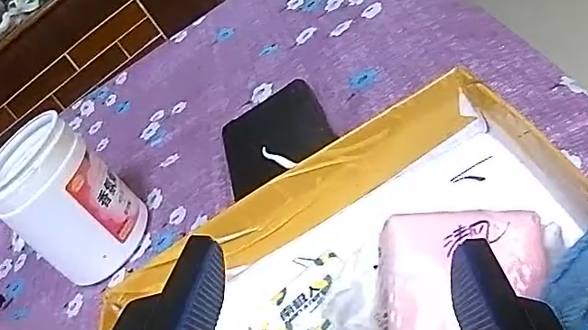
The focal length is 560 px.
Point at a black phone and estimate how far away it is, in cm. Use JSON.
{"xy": [276, 132], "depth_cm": 38.9}
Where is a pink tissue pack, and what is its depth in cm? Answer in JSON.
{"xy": [430, 321], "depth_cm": 15.9}
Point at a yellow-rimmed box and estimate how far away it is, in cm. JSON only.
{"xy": [360, 138], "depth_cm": 27.2}
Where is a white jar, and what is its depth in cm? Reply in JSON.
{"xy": [64, 199], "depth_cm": 33.7}
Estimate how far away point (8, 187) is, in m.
0.32
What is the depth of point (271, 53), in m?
0.52
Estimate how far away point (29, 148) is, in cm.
34.1
